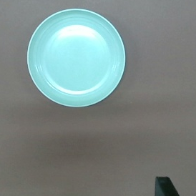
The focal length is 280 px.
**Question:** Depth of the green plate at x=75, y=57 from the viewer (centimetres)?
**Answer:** 57.9

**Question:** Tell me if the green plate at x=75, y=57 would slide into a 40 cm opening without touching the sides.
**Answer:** yes

